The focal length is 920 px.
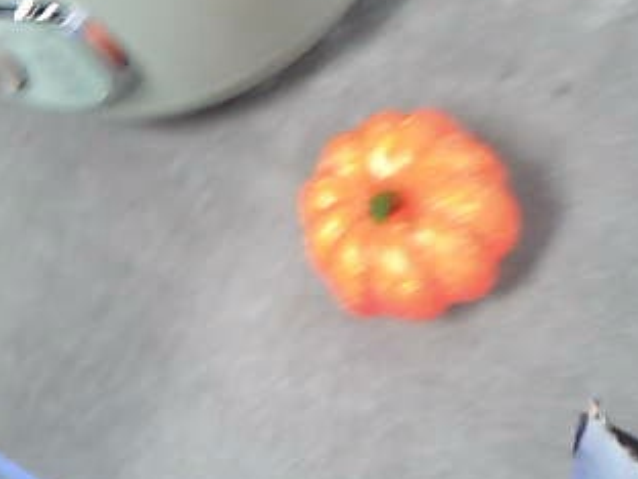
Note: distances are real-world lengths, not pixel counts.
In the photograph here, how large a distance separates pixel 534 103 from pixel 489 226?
0.08 meters

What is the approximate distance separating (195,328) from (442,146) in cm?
13.8

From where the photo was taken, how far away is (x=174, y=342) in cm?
40.4

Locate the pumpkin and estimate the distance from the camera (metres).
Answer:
(409, 211), 0.339 metres

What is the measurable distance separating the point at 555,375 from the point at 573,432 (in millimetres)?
22

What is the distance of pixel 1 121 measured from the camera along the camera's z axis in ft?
1.56

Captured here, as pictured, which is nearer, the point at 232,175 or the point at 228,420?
the point at 228,420

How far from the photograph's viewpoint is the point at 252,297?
401 mm

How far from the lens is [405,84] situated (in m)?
0.42

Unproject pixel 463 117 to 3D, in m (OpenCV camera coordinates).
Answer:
(0.062, -0.052, 0.403)

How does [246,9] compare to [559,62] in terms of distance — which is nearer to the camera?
[246,9]

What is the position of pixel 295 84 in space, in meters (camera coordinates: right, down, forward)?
(-0.011, -0.072, 0.433)

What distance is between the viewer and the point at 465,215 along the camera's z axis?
33.4 centimetres

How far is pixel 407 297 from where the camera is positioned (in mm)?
342

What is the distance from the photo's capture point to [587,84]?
0.39 metres

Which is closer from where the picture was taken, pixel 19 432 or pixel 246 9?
pixel 246 9

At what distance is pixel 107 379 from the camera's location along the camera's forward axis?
0.41 metres

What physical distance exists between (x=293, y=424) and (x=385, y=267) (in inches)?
3.26
